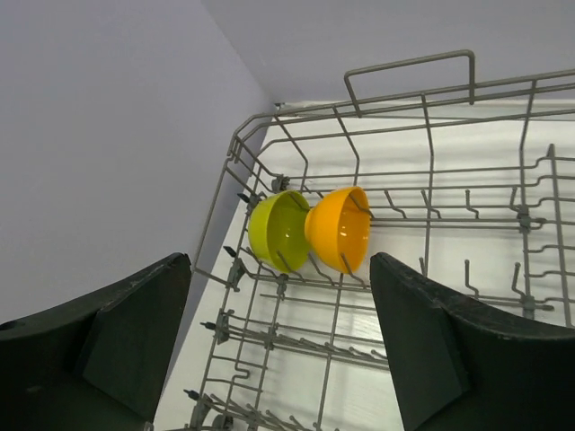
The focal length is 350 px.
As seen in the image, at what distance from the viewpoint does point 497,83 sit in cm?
36.5

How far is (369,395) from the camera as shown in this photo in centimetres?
41.7

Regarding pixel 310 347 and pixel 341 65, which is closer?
pixel 310 347

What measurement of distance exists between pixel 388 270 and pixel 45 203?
1.367 feet

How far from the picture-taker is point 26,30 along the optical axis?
1.182ft

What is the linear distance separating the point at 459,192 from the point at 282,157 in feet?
1.03

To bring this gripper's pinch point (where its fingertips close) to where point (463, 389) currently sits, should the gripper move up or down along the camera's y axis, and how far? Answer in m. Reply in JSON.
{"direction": "down", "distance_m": 0.019}

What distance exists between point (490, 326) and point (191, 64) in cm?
57.9

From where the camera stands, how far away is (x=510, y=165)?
459mm

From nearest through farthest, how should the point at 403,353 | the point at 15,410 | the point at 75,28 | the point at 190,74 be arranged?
the point at 15,410 → the point at 403,353 → the point at 75,28 → the point at 190,74

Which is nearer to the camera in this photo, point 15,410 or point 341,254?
point 15,410

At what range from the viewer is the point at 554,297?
37.4 centimetres

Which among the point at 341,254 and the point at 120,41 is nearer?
the point at 341,254

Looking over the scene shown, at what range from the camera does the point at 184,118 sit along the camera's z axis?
1.800 ft

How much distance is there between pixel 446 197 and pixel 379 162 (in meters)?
0.12

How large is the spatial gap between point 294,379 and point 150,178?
346 mm

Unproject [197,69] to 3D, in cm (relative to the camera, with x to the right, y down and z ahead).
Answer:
(-14.8, -24.0, 55.7)

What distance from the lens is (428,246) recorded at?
17.59 inches

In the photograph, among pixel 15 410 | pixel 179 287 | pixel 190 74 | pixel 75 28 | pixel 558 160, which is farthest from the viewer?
pixel 190 74

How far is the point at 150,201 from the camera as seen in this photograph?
51.7 cm

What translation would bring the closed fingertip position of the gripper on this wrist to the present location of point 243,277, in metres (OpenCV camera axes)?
(-0.066, 0.072, 0.402)

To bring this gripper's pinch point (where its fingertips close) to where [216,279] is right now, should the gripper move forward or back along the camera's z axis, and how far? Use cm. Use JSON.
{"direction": "forward", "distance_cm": 32.2}

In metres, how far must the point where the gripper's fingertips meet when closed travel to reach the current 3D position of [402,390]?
0.07

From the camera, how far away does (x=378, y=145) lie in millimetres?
559

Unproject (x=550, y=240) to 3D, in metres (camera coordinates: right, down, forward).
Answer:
(0.301, 0.023, 0.402)

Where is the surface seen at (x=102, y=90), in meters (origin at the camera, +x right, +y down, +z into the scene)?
(-0.234, -0.163, 0.435)

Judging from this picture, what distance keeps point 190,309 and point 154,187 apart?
0.22 m
